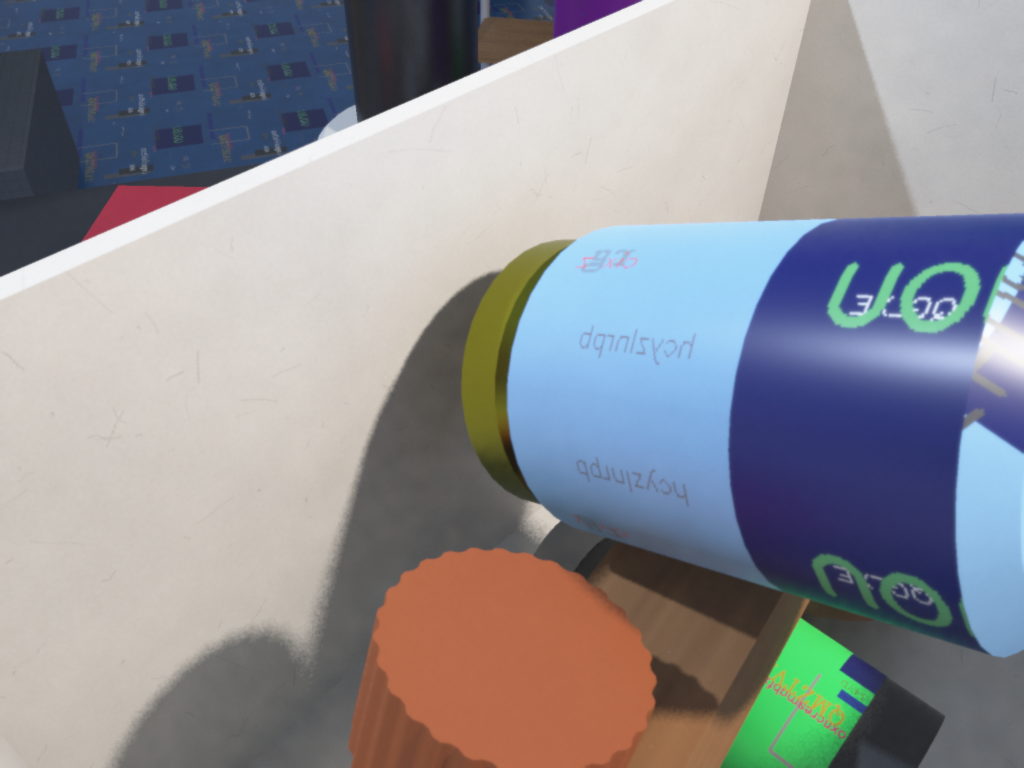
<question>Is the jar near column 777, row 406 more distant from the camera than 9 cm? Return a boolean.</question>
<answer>True</answer>
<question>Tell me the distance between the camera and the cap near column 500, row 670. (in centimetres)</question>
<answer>14.2 cm.</answer>
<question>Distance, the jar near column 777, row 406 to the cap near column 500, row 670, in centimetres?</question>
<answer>6.1 cm.</answer>
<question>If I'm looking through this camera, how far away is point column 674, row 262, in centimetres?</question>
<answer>16.1 cm.</answer>
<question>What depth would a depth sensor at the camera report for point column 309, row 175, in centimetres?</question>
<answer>16.3 cm.</answer>
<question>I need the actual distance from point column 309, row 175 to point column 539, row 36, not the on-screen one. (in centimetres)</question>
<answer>174.2 cm.</answer>
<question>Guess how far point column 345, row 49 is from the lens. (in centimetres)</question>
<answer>250.0 cm.</answer>
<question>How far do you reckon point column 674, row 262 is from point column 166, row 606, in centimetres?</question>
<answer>13.0 cm.</answer>
